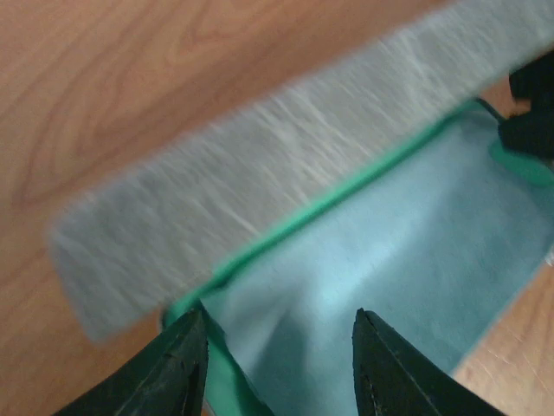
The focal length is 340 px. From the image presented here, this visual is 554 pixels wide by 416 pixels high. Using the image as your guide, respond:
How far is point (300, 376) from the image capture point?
4.44 inches

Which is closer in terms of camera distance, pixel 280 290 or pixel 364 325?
pixel 364 325

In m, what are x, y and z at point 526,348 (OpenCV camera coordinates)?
(0.097, 0.054, 0.128)

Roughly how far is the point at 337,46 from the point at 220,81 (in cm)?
6.4

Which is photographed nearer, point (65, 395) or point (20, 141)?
point (65, 395)

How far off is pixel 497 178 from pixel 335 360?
0.362 ft

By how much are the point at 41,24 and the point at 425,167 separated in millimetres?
183

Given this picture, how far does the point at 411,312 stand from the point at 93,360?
0.11 metres

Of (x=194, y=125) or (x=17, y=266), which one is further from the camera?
(x=194, y=125)

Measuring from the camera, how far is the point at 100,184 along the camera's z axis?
0.410ft

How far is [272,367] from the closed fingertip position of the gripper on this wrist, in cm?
2.7

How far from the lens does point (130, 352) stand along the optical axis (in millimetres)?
107

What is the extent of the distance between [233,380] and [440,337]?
0.256 ft

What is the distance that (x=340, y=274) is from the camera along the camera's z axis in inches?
5.19

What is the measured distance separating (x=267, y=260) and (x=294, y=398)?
1.84 inches

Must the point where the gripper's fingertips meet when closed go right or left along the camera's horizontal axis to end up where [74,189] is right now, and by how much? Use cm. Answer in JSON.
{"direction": "left", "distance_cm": 7.5}

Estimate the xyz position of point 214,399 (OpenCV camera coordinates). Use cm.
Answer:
(-1.8, 5.9, 10.4)

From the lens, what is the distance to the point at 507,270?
0.14 metres

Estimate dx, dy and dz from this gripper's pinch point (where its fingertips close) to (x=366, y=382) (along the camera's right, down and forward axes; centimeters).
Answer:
(2.1, 0.7, -1.3)

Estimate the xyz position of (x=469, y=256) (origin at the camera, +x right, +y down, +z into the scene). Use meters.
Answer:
(0.084, 0.020, 0.144)

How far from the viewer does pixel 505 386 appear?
0.12m

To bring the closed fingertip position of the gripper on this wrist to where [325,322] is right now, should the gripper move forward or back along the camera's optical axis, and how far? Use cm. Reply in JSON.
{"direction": "forward", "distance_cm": 2.9}

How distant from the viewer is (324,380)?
0.11m

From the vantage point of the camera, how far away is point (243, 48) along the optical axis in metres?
0.16

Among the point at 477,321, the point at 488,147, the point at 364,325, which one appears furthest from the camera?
the point at 488,147

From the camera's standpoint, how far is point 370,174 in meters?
0.15

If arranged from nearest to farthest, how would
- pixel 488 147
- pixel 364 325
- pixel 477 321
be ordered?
pixel 364 325, pixel 477 321, pixel 488 147
